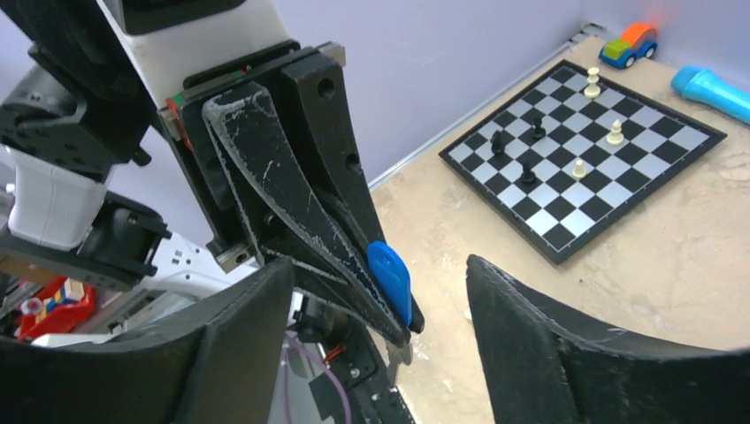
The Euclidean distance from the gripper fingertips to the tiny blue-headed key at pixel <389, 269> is 8 mm.
